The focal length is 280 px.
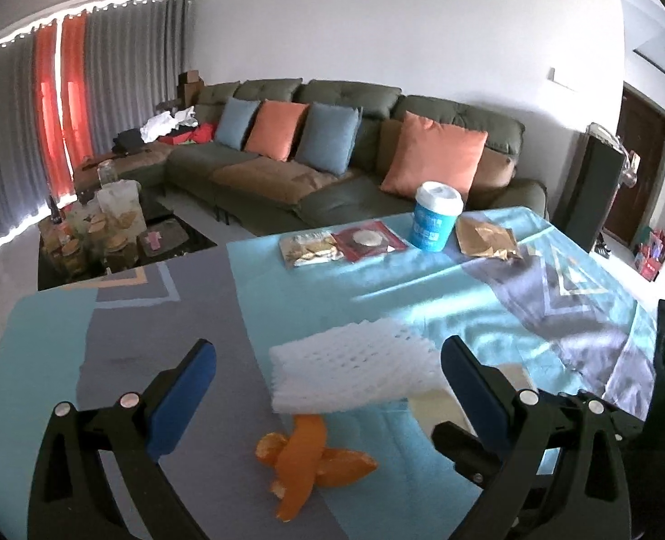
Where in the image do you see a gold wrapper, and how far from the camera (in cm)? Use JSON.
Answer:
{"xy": [485, 239], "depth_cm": 34.3}

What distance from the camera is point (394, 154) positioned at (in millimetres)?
1309

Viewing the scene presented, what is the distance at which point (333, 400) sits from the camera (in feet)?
0.494

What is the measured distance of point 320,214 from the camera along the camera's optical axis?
43.76 inches

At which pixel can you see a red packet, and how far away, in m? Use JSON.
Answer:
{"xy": [366, 239], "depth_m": 0.333}

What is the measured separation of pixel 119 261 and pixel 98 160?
209.0 centimetres

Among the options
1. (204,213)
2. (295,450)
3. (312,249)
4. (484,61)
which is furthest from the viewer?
(204,213)

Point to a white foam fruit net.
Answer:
(352, 372)

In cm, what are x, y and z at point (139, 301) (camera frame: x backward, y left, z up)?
(-22.7, 19.1, -3.3)

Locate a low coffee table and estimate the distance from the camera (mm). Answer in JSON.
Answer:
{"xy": [196, 233], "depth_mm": 856}

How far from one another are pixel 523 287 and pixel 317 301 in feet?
0.824

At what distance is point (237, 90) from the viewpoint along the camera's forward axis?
198.1cm

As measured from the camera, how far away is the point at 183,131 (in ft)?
6.865

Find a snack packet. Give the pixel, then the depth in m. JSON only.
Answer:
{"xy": [310, 247], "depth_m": 0.307}

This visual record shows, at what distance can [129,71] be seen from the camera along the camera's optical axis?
78.72 inches

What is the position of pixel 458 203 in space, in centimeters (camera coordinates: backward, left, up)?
(-28.7, -14.3, 7.4)

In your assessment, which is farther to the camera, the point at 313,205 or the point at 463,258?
the point at 313,205

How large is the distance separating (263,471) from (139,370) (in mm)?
126

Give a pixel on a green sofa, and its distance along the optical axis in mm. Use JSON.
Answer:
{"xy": [370, 143], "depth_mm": 1394}

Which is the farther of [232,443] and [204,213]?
[204,213]

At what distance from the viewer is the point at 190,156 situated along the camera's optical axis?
1.684m

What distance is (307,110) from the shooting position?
58.53 inches

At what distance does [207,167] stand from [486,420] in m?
1.814
